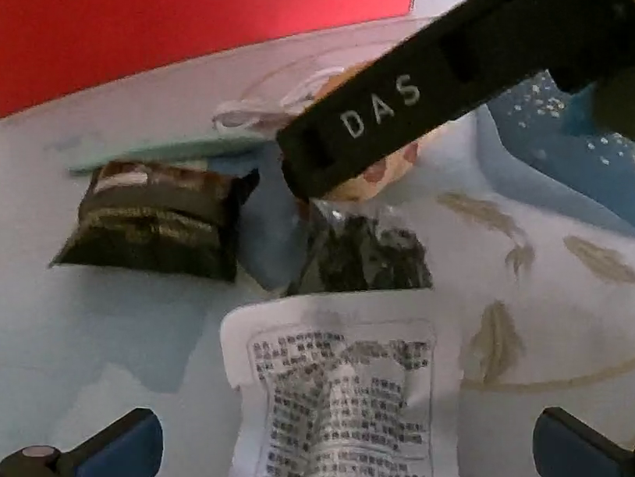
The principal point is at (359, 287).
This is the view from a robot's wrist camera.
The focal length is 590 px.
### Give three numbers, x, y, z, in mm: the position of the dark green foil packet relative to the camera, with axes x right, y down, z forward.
-64, -17, 186

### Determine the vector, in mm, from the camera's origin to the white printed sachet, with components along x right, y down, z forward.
0, 38, 143

